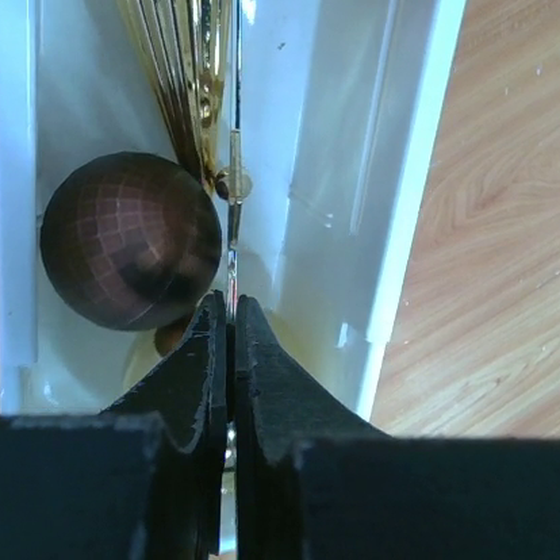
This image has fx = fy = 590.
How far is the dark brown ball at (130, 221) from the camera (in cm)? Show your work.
True size: about 4.4 cm
Edges: (130, 153), (130, 329)
Size in pixels = 329 - 153 = 176 px
Depth = focal length * true size / size in pixels = 590 * 4.4 / 176 = 14.8 cm
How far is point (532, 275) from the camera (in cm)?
25.0
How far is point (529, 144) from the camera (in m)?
0.224
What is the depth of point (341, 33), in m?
0.165
